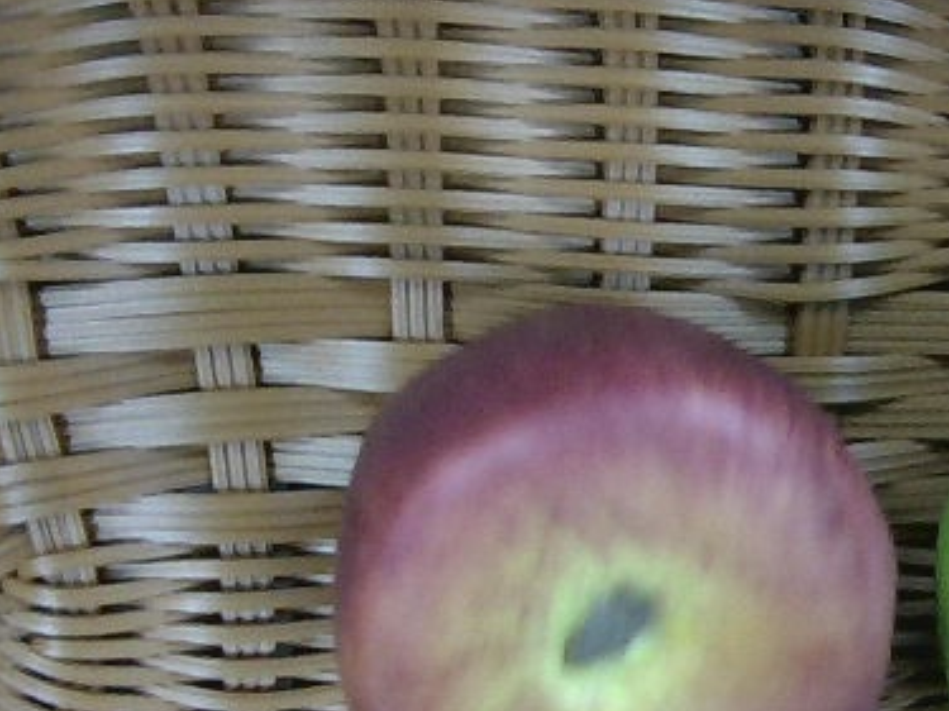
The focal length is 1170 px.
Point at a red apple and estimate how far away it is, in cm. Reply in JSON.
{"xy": [616, 557], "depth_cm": 13.0}
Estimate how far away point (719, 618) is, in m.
0.132
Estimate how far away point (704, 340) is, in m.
0.141
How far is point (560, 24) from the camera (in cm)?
18.5
